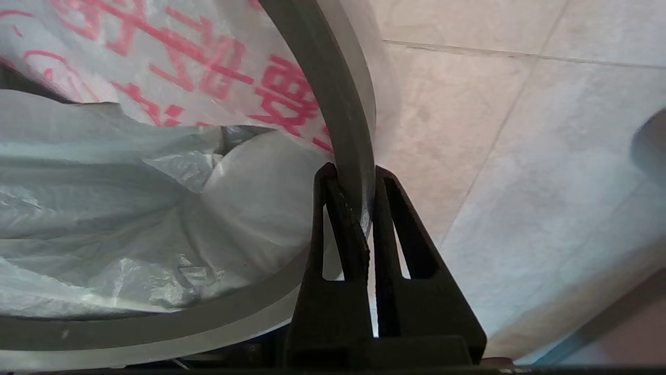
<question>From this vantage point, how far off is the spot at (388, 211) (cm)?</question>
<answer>approx. 10.6 centimeters</answer>
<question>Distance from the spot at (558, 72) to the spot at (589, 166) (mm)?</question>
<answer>approx. 201 millimeters</answer>
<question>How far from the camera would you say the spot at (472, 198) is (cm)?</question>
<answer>approx. 54.2 centimeters</answer>
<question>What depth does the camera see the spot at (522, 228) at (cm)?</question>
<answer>approx. 60.5 centimeters</answer>
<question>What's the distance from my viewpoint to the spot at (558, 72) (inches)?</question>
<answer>approx. 15.7 inches</answer>
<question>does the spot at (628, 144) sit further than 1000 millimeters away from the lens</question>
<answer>no</answer>
